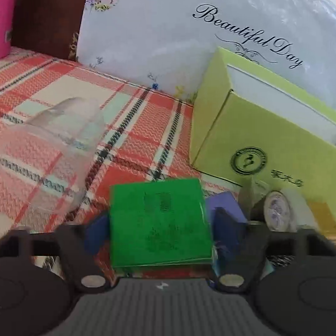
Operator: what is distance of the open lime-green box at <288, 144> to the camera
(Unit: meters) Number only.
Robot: 0.19
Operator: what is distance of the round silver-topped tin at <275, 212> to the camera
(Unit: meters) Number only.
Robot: 0.16
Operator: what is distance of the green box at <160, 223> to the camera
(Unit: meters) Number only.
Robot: 0.13
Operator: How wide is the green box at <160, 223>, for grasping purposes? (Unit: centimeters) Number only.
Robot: 6
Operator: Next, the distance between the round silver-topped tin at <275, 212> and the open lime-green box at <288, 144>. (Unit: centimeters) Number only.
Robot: 7
